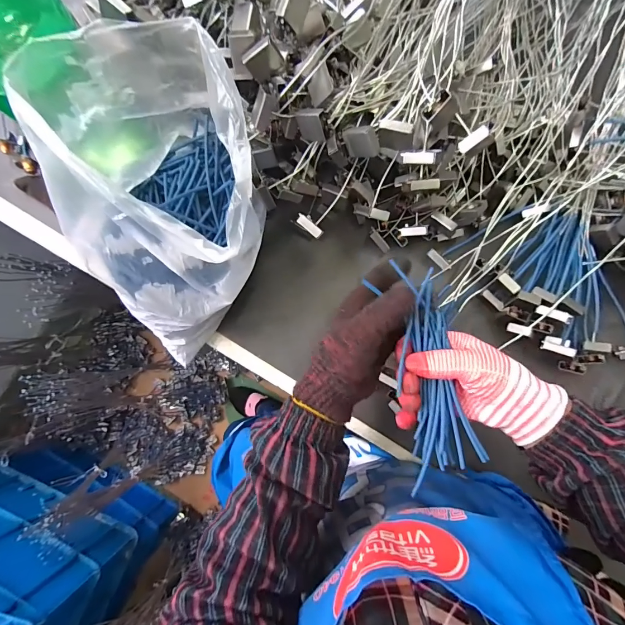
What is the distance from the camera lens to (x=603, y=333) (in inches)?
17.98

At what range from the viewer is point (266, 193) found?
0.354m

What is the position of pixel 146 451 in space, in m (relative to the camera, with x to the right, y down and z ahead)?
(-0.560, 0.466, 1.151)

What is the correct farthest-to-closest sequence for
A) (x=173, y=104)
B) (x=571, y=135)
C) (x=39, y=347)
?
(x=39, y=347)
(x=571, y=135)
(x=173, y=104)

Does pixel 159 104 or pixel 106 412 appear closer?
pixel 159 104

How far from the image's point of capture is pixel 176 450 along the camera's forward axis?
1.139 metres

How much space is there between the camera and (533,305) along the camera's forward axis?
1.376ft

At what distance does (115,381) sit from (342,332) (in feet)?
3.824

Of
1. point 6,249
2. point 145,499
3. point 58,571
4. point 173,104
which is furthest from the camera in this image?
point 6,249

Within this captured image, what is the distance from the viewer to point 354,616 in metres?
0.228

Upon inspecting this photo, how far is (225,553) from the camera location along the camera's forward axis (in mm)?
284

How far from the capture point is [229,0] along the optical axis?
1.058 ft

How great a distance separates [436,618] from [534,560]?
3.20 inches

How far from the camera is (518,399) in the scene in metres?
0.293

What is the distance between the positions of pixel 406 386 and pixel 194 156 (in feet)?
1.074

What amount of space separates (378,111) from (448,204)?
0.160 meters

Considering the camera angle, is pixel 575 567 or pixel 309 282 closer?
pixel 575 567

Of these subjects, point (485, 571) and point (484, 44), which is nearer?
point (485, 571)

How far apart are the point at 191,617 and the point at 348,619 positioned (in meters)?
0.126

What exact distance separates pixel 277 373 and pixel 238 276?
6.74 inches

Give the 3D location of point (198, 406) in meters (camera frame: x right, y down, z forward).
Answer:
(-0.387, 0.316, 1.152)

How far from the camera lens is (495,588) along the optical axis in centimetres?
21.0

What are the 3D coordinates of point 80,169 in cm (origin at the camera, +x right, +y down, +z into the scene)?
(-14.6, -9.0, 21.4)
